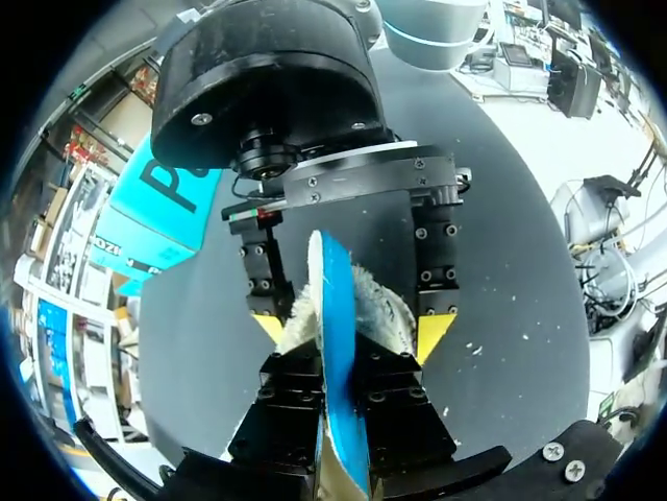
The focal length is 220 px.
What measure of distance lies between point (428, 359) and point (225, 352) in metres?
0.185

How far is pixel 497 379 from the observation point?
0.330 feet

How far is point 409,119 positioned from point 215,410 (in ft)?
1.259

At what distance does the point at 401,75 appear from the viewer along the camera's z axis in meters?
0.245

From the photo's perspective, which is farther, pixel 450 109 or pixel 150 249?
pixel 150 249

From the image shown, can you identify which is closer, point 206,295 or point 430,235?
point 430,235

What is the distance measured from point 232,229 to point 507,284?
0.604 feet

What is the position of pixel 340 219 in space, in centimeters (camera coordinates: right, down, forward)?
(0.0, -3.1, 18.6)

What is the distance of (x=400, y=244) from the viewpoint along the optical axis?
0.522 ft

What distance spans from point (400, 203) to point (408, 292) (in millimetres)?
73

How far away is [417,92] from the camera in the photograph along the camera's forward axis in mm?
218

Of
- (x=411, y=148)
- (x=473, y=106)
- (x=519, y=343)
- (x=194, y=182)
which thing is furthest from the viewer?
(x=194, y=182)

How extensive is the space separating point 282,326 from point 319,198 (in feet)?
0.260

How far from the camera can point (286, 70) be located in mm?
35

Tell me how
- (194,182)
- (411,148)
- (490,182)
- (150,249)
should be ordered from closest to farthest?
(411,148)
(490,182)
(150,249)
(194,182)

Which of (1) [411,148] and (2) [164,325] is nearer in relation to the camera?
(1) [411,148]

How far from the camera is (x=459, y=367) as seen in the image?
0.377 ft

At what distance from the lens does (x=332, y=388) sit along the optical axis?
0.226 ft

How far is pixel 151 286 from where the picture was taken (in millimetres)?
295

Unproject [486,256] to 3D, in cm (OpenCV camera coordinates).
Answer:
(10.4, 0.0, 13.2)

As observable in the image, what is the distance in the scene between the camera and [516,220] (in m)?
0.130

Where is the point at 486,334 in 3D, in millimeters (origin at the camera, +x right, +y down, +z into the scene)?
(96, 51, 115)

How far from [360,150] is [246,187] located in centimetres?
22.3
